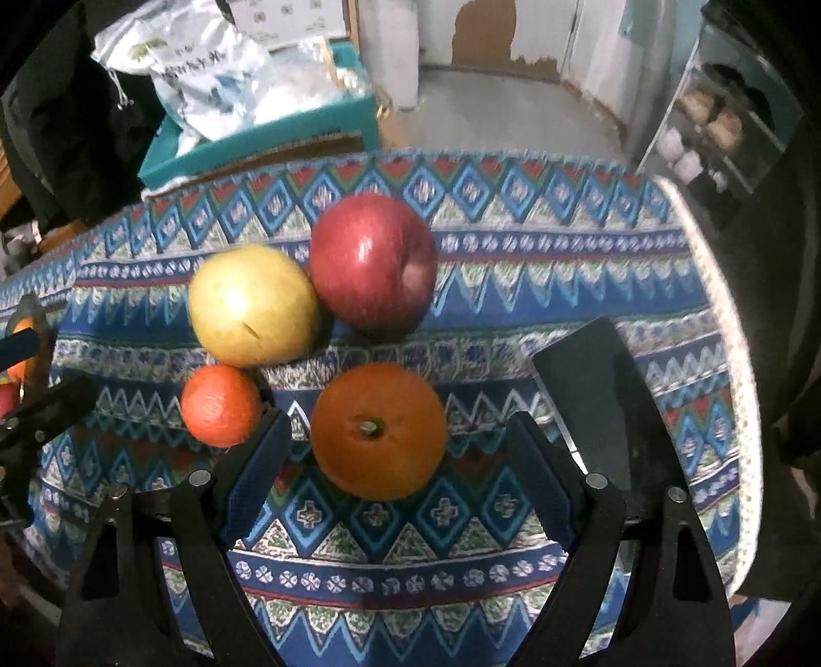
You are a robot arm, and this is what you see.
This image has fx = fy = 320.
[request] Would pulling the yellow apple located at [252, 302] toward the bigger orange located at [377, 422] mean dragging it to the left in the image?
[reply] No
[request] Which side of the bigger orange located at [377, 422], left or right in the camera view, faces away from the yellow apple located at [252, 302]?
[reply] Right
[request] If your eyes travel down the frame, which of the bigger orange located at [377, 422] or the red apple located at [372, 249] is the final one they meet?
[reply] The bigger orange
